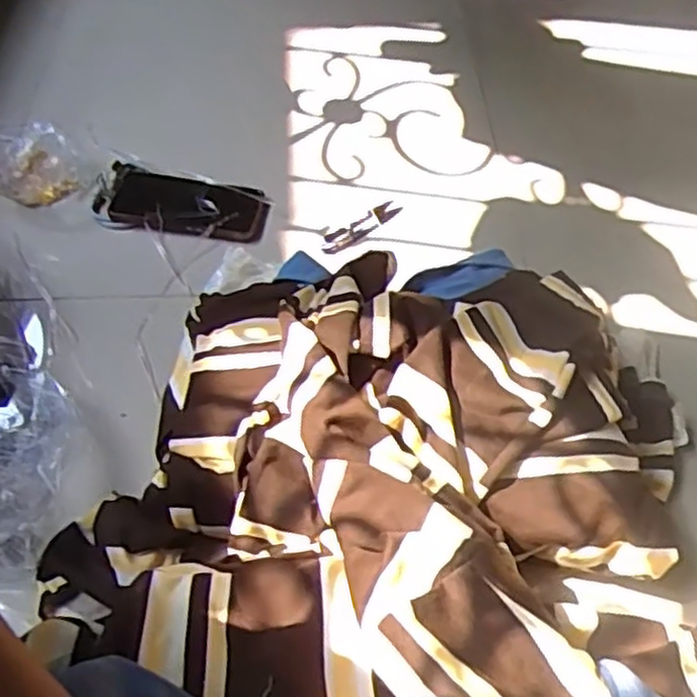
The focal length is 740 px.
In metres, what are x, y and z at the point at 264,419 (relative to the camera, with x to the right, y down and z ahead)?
(-0.064, 0.055, 0.562)

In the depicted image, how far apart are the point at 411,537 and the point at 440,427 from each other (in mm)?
122

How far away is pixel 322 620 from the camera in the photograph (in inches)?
18.78

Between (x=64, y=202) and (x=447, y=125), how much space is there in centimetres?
49.3

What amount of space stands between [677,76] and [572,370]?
2.237 feet

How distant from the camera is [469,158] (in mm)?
934

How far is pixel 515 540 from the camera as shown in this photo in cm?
57.5

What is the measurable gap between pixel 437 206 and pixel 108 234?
1.260ft

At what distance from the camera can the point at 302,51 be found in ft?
3.437

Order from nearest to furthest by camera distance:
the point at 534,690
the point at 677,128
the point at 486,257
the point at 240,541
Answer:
the point at 534,690
the point at 240,541
the point at 486,257
the point at 677,128

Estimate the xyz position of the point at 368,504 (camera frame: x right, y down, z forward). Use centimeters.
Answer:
(1.3, 10.4, 49.4)

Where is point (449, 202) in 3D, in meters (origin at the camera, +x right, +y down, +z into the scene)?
(0.122, -0.177, 0.888)

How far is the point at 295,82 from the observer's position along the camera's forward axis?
1007 millimetres

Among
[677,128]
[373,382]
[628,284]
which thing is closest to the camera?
[373,382]

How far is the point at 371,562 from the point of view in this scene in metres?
0.465

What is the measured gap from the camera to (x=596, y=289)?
0.813 m

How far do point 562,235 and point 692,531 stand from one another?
368 mm

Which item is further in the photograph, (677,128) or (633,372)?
(677,128)

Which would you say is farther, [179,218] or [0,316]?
[179,218]

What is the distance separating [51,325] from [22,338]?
40 mm

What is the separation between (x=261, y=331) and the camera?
0.645 m

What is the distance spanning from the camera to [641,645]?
51.3 cm
